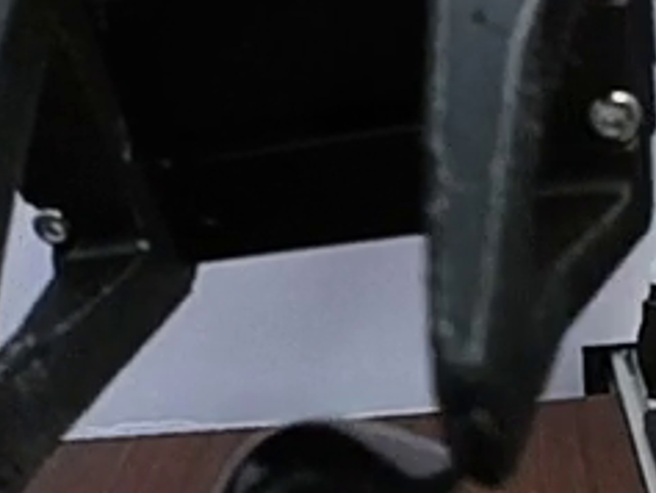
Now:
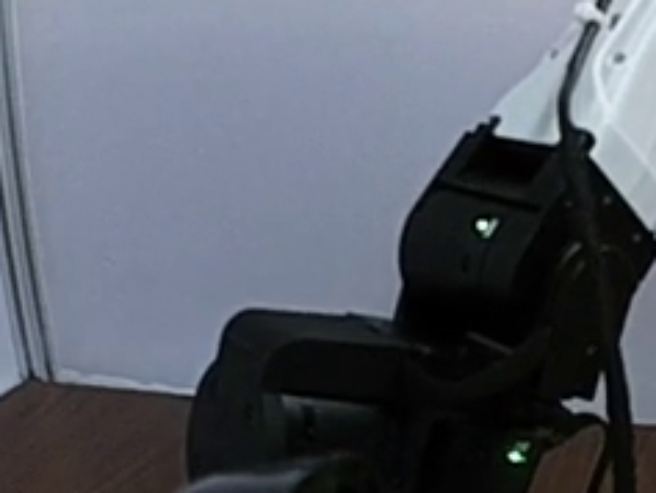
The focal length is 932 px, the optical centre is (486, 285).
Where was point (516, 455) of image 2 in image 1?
moved
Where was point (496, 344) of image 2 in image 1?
moved
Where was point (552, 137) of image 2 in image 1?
moved
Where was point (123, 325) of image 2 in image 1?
out of view
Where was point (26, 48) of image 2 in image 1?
out of view
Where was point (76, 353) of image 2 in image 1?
out of view
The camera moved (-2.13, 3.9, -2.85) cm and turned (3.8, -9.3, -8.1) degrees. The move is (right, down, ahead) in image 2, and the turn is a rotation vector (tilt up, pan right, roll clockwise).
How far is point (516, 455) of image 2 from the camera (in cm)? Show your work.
Same point in image 1: it moved, so can't triangulate
Depth ≈ 31.0 cm
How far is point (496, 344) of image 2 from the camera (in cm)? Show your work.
Same point in image 1: it moved, so can't triangulate
Depth ≈ 30.4 cm
